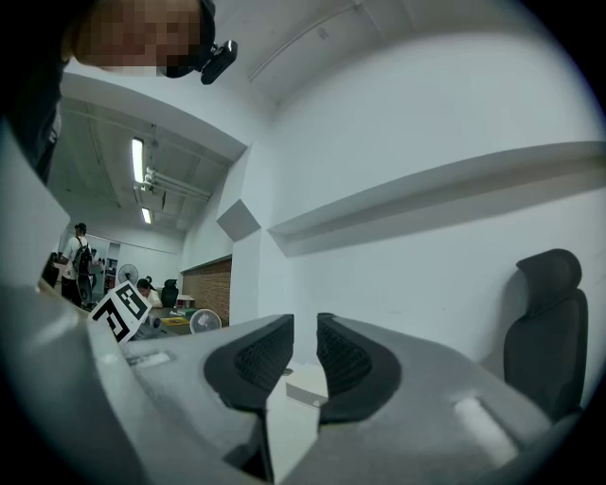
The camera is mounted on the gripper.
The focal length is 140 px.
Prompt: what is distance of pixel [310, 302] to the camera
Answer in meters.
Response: 0.721m

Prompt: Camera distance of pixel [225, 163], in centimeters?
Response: 227.8cm

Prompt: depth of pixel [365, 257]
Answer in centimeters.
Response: 59.0cm

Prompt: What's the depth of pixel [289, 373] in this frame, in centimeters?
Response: 50.3cm

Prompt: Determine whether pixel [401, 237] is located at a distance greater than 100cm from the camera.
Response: no

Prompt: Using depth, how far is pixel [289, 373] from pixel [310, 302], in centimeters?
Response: 36.0cm

